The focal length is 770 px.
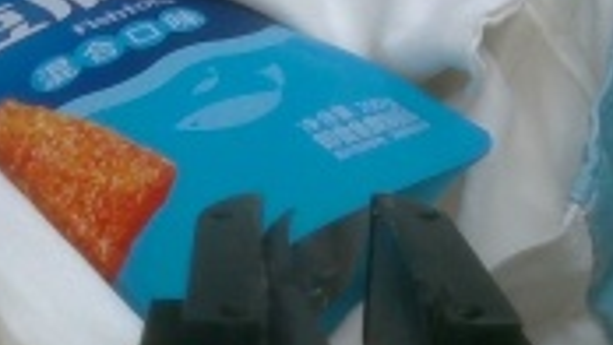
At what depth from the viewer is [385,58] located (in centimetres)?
24.4

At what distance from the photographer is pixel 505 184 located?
0.228m

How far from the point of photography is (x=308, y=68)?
0.757ft

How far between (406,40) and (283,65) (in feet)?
0.132

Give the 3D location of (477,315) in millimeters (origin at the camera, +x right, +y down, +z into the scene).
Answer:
(17, 14, 76)

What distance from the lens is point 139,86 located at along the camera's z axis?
216 millimetres

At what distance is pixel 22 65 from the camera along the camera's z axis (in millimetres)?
227

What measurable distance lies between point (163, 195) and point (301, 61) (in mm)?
71

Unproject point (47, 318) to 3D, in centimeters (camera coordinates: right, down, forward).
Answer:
(-5.4, 3.1, 15.5)

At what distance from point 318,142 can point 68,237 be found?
0.067m

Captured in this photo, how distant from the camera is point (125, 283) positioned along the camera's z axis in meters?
0.169

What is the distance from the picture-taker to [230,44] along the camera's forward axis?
0.237 meters

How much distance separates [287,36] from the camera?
0.813 ft

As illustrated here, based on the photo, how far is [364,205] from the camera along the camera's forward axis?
184 mm

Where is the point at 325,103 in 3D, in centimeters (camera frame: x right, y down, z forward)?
(0.5, -1.9, 21.6)
